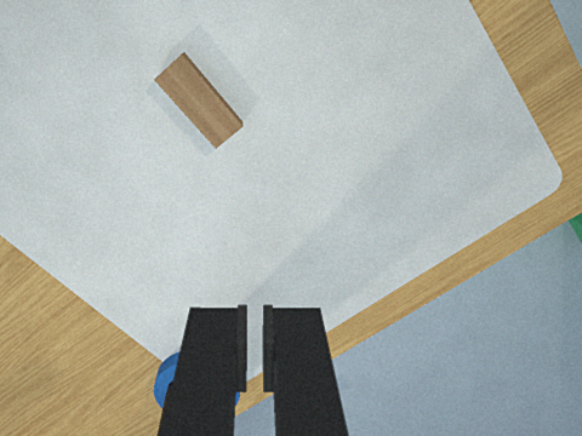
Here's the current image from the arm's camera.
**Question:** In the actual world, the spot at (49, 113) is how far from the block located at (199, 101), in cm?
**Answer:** Best guess: 11.9 cm.

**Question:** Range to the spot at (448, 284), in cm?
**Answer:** 43.3 cm or so.

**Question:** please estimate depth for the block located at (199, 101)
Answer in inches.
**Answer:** Roughly 12.5 in.

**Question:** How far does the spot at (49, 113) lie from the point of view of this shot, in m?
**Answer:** The spot at (49, 113) sits about 0.324 m away.

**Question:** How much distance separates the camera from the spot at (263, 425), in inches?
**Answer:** About 75.1 in.

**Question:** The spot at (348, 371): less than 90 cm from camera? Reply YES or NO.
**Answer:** NO

